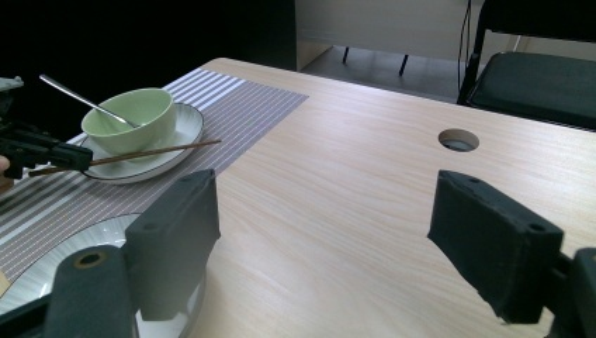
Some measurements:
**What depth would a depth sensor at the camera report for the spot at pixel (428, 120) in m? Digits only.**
0.440

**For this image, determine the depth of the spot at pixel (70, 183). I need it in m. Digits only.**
0.429

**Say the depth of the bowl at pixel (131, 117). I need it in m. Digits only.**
0.462

